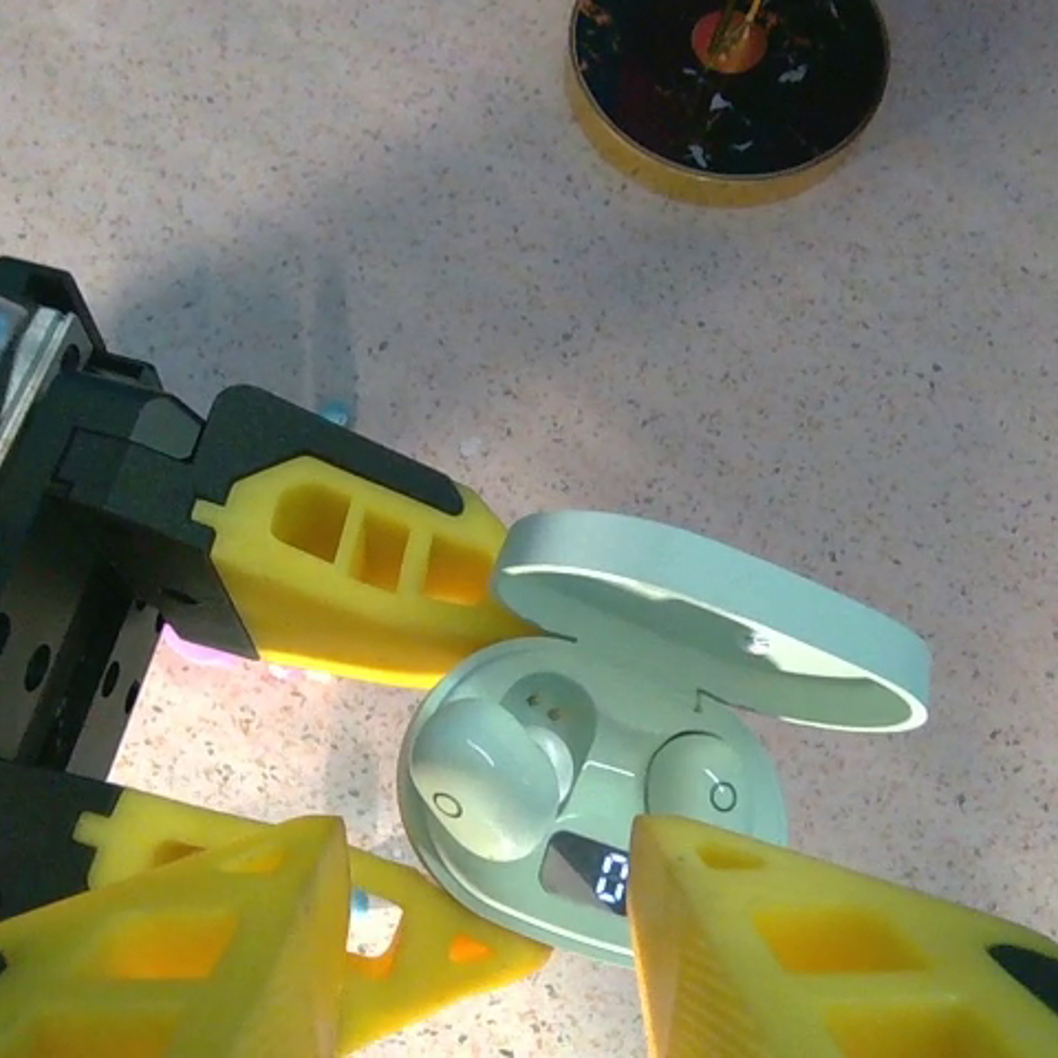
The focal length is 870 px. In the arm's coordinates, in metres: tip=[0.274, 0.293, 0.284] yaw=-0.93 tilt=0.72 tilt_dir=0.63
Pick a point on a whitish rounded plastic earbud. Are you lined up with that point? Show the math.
Whitish rounded plastic earbud: at (479, 770)
Going straight down, the gripper lands at: (485, 843)
Offset right in the image ≈ -0.001 m
Offset up in the image ≈ 0.009 m
Image right, in the arm's axes = (cos(yaw), sin(yaw)) = (cos(-0.93), sin(-0.93)) = (0.598, -0.802)
Image up, in the arm's axes = (-sin(yaw), cos(yaw)) = (0.802, 0.598)
Move = offset right · image right + offset up · image up = -0.001 · (0.598, -0.802) + 0.009 · (0.802, 0.598) = (0.007, 0.006) m
Target = tip + move = (0.274, 0.293) + (0.007, 0.006) = (0.281, 0.299) m
Distance to move = √(0.007² + 0.006²) = 0.009 m
Lined up (within 0.02 m)? 0.009 < 0.02, so yes
